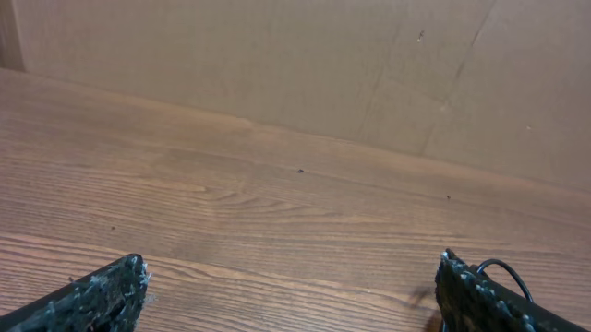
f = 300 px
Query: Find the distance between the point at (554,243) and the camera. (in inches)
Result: 18.2 inches.
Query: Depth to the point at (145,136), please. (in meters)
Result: 0.464 meters.
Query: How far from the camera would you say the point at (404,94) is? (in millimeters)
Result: 587 millimeters.
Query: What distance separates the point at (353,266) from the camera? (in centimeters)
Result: 32.9 centimeters.
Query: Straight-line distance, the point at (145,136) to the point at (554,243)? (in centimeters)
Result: 65.8 centimeters.
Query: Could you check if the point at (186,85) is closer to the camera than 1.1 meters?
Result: Yes.
